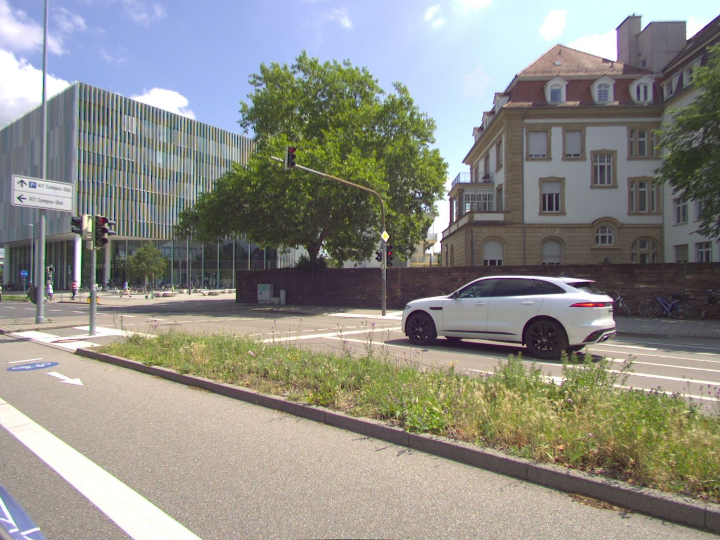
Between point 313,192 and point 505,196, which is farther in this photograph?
point 505,196

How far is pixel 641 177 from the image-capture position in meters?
36.2

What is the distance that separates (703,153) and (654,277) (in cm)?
571

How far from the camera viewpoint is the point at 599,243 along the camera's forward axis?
36.3m

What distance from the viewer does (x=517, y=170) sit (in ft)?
120

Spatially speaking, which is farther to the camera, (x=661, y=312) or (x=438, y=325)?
(x=661, y=312)

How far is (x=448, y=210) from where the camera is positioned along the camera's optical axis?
46.1m

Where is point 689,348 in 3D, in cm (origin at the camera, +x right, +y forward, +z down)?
(795, 1102, 185)

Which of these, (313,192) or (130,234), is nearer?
(313,192)

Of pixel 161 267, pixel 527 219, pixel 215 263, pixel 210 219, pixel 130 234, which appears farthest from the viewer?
pixel 215 263

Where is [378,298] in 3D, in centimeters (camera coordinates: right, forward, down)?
(109, 2624, 159)

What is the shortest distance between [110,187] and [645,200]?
64835mm

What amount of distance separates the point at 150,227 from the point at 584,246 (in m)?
59.7

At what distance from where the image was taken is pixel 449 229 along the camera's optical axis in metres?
46.0

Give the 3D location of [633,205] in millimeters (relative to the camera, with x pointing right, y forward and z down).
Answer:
(21841, 36374, -4983)

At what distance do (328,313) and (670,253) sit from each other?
2814 centimetres

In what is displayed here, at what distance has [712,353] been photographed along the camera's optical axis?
10150mm

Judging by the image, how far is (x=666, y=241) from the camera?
35.5 meters

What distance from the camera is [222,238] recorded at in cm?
2617

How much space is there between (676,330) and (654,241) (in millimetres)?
25846

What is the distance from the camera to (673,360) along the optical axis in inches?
353

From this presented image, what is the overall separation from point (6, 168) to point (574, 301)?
94895 mm

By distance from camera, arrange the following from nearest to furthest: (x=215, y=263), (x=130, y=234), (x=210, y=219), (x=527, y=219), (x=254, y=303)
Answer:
(x=210, y=219), (x=254, y=303), (x=527, y=219), (x=130, y=234), (x=215, y=263)
